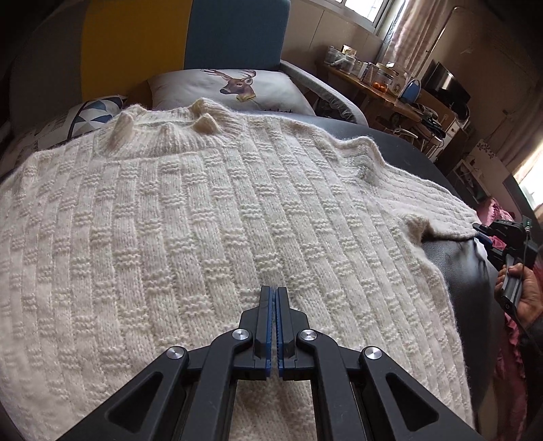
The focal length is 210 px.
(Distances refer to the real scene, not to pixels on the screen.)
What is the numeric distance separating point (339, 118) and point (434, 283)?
1.827 feet

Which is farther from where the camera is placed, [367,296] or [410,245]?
[410,245]

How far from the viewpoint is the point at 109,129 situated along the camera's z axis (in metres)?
0.146

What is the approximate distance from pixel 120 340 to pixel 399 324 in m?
0.179

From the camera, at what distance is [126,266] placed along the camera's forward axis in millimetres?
99

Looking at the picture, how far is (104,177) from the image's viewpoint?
4.90 inches

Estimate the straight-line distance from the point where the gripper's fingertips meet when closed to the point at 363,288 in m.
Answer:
0.066

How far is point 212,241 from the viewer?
0.409 ft

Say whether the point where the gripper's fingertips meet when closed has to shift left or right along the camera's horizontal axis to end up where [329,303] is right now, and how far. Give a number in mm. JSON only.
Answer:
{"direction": "right", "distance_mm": 36}

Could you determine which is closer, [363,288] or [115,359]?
[115,359]

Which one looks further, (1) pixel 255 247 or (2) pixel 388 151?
(2) pixel 388 151

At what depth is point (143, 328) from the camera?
0.085 m

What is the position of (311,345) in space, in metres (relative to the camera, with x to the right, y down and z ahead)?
(0.015, 0.041, 0.070)

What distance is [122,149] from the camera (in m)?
0.144

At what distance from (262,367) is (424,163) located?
1.825 feet

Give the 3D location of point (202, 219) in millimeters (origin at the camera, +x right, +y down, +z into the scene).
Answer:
(-45, -12, 131)

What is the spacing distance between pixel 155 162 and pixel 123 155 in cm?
3.6

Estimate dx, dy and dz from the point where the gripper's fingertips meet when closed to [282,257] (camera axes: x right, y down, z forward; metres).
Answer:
(0.008, -0.022, 0.001)

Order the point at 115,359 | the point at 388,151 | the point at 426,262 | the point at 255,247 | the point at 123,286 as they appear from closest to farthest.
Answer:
the point at 115,359 < the point at 123,286 < the point at 255,247 < the point at 426,262 < the point at 388,151

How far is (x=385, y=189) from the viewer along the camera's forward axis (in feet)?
0.724

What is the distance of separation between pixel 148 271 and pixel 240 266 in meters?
0.055

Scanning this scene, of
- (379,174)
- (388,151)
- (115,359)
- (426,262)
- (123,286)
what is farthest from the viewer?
(388,151)

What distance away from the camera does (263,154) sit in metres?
0.187

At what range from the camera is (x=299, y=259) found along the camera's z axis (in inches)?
5.29

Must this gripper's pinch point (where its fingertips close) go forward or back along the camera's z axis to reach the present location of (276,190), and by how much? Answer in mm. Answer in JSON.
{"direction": "forward", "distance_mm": 34}

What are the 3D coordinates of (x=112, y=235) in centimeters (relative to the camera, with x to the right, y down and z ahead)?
(-10.1, -0.1, 10.5)

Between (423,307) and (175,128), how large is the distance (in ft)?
0.936
